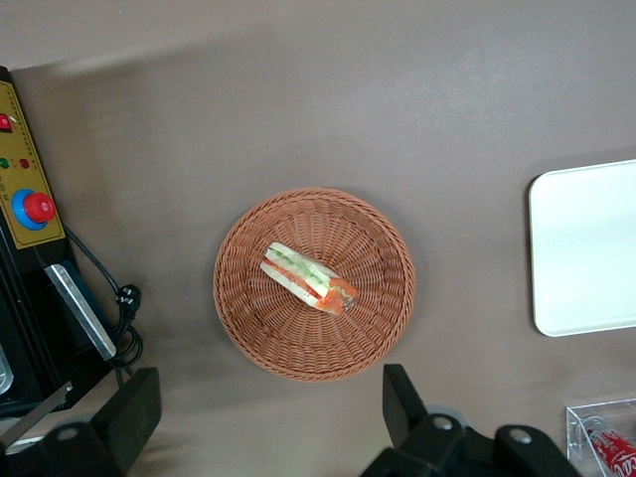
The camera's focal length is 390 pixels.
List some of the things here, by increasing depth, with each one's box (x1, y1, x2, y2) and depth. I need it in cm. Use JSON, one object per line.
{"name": "red soda can", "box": [582, 416, 636, 477], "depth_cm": 58.4}
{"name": "white tray", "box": [530, 160, 636, 336], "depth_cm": 58.9}
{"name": "brown wicker basket", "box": [214, 188, 414, 381], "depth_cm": 61.9}
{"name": "clear plastic container", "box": [566, 399, 636, 477], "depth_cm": 65.0}

